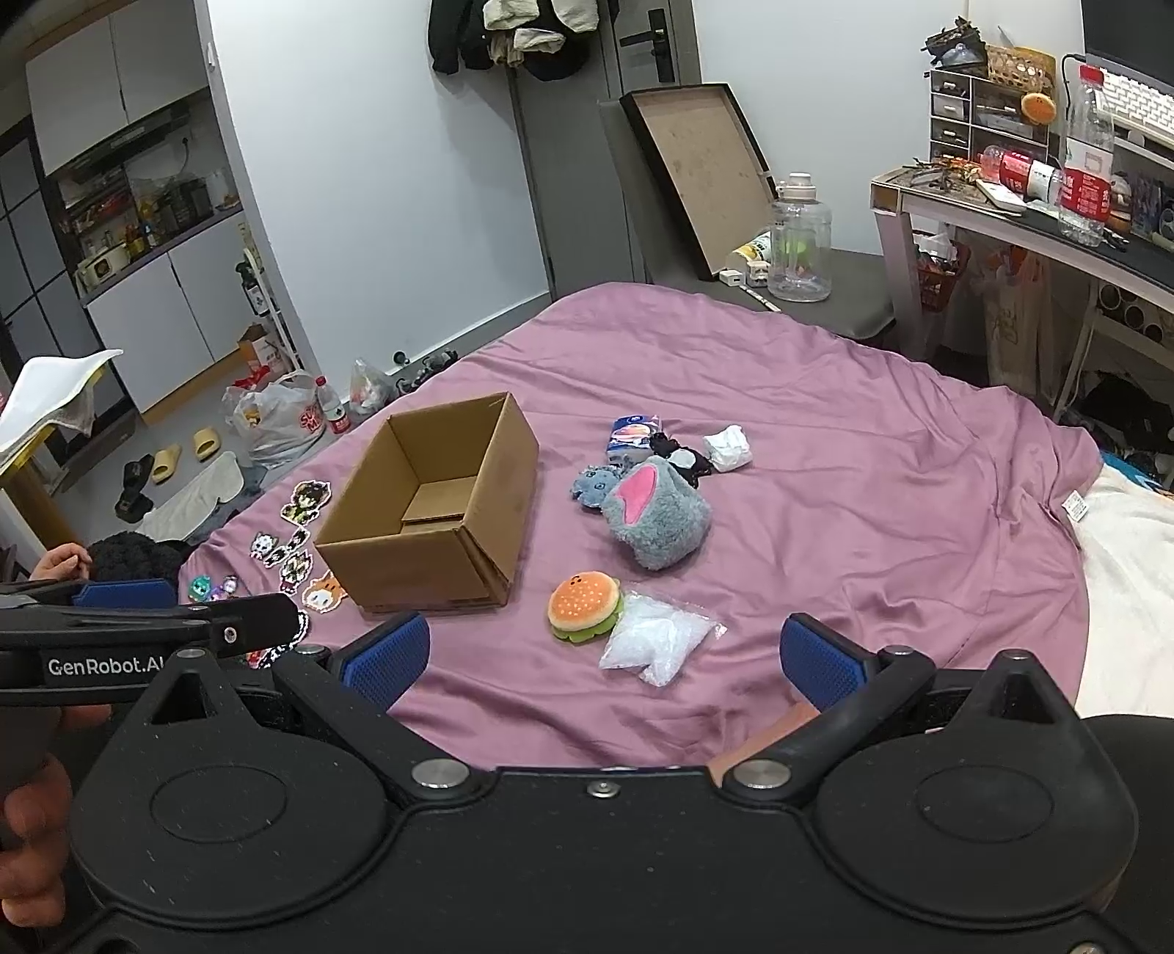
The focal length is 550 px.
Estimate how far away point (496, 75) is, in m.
1.398
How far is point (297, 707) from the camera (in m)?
0.071
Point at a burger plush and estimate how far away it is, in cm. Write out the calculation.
Location: (585, 607)
Opposite edges: (548, 613), (620, 602)
Apparent span = √((620 - 548)² + (613 - 602)²) = 73 px
Physical span ≈ 5.6 cm
Depth = focal length × physical span / apparent span = 550 × 5.6 / 73 = 42.2 cm
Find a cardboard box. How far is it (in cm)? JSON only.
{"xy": [450, 548], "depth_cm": 39.3}
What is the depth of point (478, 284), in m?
1.751
